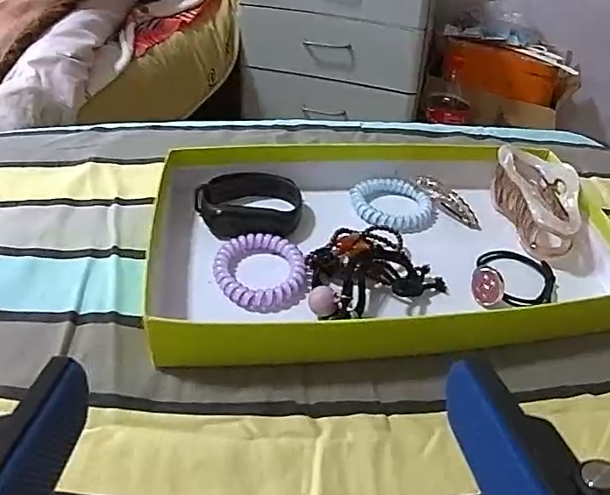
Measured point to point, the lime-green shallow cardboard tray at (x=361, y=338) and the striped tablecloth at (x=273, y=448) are 6.4 centimetres apart.
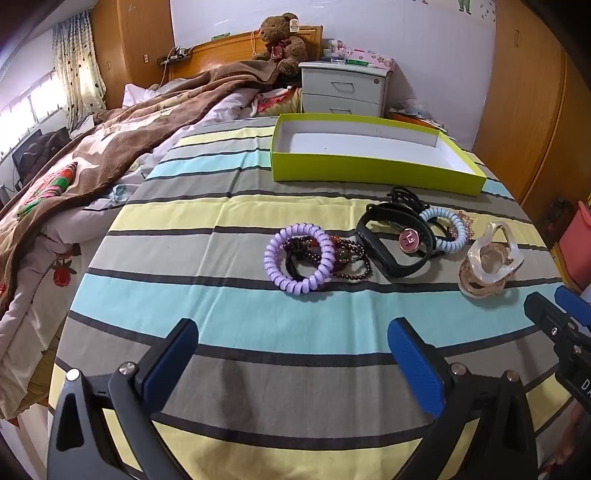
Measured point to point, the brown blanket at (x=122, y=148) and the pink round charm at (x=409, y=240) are 73.8 centimetres apart.
